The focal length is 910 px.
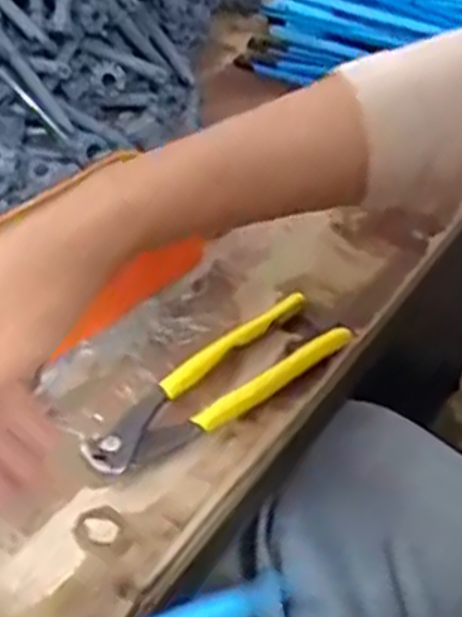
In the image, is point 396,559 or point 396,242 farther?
point 396,242

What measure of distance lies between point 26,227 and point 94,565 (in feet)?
0.605

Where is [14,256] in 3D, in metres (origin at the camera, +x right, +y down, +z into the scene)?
(-0.080, -0.019, 0.336)

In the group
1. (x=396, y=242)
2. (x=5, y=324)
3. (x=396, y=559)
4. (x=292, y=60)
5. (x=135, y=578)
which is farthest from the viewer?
(x=292, y=60)

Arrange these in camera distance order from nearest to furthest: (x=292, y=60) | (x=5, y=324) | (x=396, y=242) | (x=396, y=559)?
(x=5, y=324) → (x=396, y=559) → (x=396, y=242) → (x=292, y=60)

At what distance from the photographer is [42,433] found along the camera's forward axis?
16.19 inches

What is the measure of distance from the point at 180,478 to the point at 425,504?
0.148 meters

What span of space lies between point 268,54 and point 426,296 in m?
0.493

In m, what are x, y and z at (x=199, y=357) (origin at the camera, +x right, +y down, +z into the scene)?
(-0.018, 0.028, 0.506)

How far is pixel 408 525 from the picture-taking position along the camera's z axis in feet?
1.660

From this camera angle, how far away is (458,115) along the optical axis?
1.212 feet

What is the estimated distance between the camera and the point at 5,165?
563 millimetres

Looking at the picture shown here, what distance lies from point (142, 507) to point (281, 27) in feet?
1.312

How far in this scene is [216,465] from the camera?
47.5 centimetres

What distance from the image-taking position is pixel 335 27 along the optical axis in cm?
68.1

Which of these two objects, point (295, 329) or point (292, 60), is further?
point (292, 60)

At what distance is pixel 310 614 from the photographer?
0.560 meters

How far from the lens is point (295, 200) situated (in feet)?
1.216

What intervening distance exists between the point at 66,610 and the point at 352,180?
0.235m

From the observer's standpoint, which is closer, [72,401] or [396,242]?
[72,401]

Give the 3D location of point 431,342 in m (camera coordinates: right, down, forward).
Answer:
(0.257, 0.045, 1.165)

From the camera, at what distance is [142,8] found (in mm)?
666

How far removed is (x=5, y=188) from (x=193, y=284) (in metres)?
0.130
